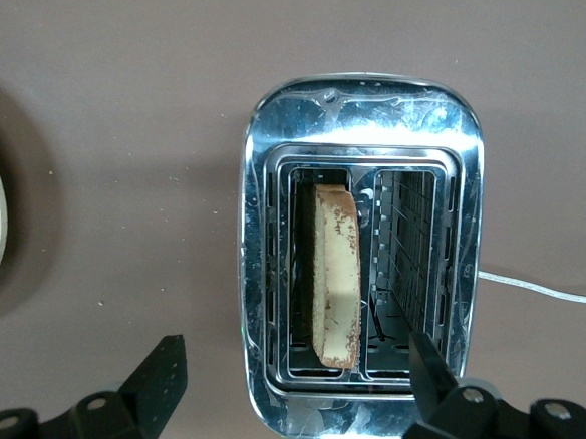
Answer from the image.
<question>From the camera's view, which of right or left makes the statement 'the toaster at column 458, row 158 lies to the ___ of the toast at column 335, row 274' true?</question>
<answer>right</answer>
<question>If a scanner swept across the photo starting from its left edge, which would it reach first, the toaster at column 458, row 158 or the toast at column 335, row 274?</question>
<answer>the toast</answer>
